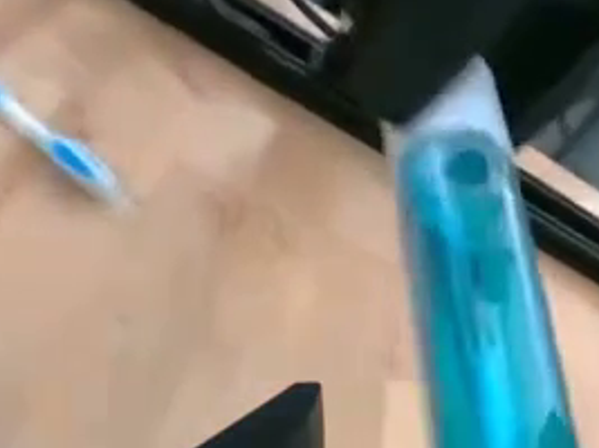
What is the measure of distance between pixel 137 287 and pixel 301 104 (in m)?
0.233

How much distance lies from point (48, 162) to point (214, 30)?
186mm

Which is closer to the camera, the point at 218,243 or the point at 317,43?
the point at 218,243

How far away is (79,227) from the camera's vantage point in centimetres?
32.3

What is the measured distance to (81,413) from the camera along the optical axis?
258mm

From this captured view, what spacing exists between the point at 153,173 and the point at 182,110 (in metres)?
0.067

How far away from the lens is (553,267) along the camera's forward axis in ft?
1.757

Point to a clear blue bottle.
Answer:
(490, 364)

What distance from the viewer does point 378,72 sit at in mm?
127

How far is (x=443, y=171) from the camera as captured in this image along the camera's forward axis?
11.4 centimetres

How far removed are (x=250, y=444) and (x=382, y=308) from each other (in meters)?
0.313

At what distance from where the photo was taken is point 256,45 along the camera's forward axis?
49.6 centimetres

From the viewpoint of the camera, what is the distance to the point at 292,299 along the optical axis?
1.174 feet

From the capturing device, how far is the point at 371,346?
36.1cm

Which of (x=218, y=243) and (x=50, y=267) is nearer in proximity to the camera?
(x=50, y=267)

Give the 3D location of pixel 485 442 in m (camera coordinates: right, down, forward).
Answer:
(0.025, 0.029, 0.093)

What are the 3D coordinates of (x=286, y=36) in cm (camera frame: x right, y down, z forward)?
(-0.7, -12.9, 52.3)

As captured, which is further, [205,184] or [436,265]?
[205,184]
